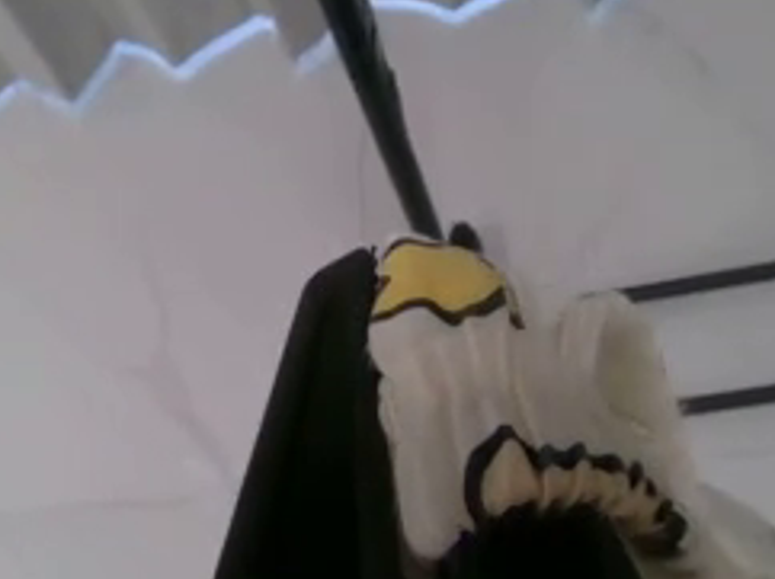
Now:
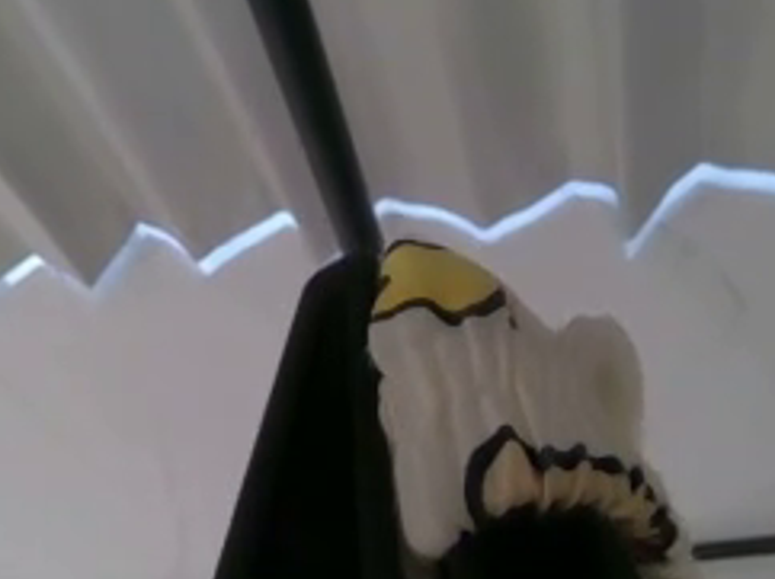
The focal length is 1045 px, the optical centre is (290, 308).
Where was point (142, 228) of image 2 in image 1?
[121, 45]
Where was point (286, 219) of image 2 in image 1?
[263, 22]
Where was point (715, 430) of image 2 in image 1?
[681, 180]
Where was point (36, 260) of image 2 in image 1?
[21, 83]
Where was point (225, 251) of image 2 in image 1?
[202, 56]
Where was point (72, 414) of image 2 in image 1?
[55, 223]
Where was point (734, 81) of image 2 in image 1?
out of view
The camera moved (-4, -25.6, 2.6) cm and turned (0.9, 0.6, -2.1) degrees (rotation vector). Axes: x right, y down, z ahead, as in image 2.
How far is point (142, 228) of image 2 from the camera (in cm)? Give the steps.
Same point in image 1: (121, 45)
Lens distortion: small
With the camera's turn undone = (121, 45) rotated by (-0.9, -0.6, 2.1) degrees = (120, 56)
Disparity in y = 56 - 228 = -172 px
Pixels from centre = 56 - 308 = -252 px
Depth = (focal length · move down - pixels from centre · move ahead) / disparity = (1045 · (-25.6) - (-252) · 2.6) / (-172) = (-26752 - (-655.2)) / (-172) = -26096.8 / (-172) = 151.7 cm
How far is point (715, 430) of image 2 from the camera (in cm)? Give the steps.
Same point in image 1: (681, 180)
Lens distortion: small
With the camera's turn undone = (681, 180) rotated by (-0.9, -0.6, 2.1) degrees = (672, 211)
Disparity in y = 211 - 430 = -219 px
Pixels from centre = 211 - 308 = -97 px
Depth = (focal length · move down - pixels from centre · move ahead) / disparity = (1045 · (-25.6) - (-97) · 2.6) / (-219) = (-26752 - (-252.2)) / (-219) = -26499.8 / (-219) = 121.0 cm
